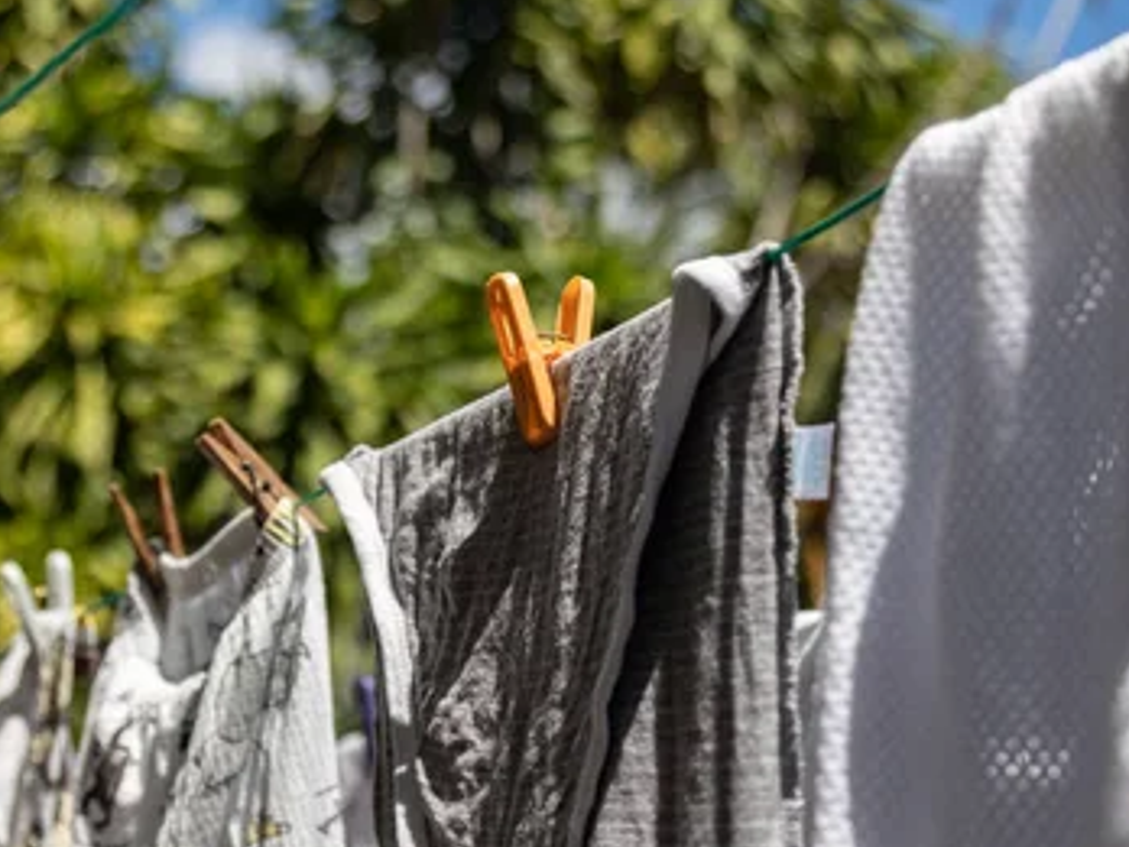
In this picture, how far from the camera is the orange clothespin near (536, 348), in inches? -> Approximately 52.2 in
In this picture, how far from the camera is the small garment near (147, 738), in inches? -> Approximately 67.8 in
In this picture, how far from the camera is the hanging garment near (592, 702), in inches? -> Approximately 47.5 in
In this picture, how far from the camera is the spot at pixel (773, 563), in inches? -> Approximately 45.8 in
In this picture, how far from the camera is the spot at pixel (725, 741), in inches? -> Approximately 45.2 in
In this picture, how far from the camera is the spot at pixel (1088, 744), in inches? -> Approximately 41.0 in
